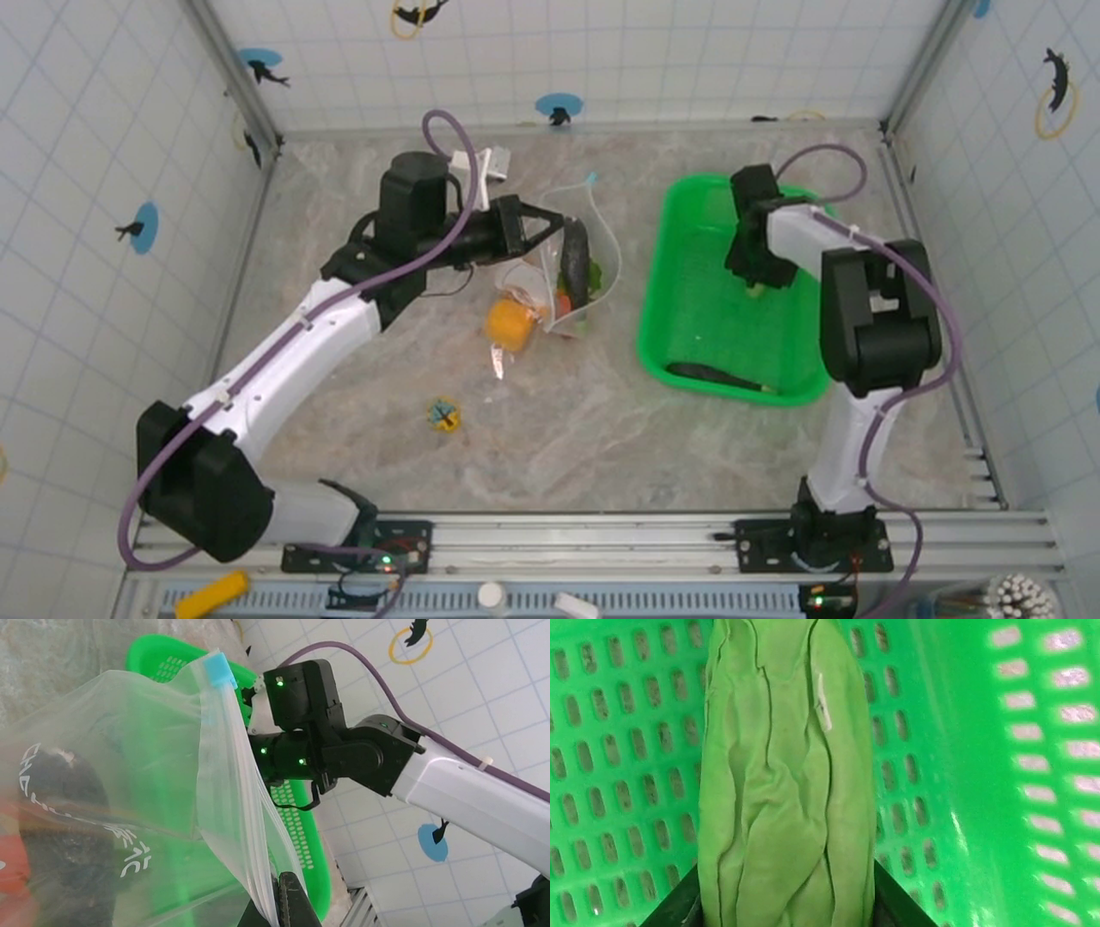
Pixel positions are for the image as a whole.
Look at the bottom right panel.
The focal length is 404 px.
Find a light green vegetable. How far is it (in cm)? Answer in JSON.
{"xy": [785, 740], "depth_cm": 7.7}
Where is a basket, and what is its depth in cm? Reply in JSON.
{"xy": [569, 740], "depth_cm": 13.6}
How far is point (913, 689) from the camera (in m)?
0.146
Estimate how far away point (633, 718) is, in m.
0.137
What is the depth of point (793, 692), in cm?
7.8
